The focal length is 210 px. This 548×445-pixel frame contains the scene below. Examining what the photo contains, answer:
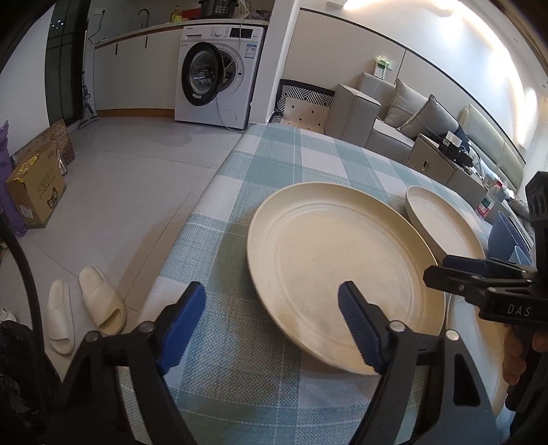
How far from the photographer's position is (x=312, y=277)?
0.544 ft

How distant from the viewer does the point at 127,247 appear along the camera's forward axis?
0.642 metres

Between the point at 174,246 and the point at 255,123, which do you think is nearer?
the point at 174,246

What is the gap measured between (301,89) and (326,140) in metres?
1.629

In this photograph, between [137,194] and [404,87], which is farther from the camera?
[404,87]

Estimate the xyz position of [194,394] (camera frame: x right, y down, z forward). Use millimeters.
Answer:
(-46, 100, 89)

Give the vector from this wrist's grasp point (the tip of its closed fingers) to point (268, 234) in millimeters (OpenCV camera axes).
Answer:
(-3, -29, 45)

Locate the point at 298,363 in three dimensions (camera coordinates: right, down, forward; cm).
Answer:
(1.7, 9.0, 11.7)

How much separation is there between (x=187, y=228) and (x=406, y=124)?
183.1 centimetres

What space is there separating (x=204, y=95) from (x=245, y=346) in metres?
1.434

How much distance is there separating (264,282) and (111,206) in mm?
959

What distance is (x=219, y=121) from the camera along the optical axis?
55.96 inches

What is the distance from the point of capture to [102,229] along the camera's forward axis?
0.657m

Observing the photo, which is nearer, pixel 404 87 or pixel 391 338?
pixel 391 338

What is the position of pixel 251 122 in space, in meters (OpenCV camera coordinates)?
(-0.158, -0.802, 1.459)

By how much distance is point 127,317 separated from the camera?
1.581 ft

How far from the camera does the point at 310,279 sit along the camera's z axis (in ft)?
0.538

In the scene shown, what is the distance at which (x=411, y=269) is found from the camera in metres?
0.189

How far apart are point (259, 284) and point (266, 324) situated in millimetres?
31

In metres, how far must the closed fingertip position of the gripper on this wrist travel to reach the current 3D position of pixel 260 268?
0.019

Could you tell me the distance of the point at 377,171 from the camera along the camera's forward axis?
362mm

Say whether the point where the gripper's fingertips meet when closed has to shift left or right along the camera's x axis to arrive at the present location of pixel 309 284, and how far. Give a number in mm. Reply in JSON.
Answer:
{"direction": "right", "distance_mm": 30}

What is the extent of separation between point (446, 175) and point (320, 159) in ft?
2.603

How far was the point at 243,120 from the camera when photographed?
1412 millimetres

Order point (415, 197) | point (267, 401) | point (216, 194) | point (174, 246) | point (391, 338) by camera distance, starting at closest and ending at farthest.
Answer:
point (391, 338) → point (267, 401) → point (174, 246) → point (216, 194) → point (415, 197)

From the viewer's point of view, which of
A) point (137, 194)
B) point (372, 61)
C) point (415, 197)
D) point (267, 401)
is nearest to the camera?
point (267, 401)

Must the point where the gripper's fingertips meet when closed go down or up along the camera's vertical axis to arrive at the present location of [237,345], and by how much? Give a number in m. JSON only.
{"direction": "down", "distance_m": 0.041}
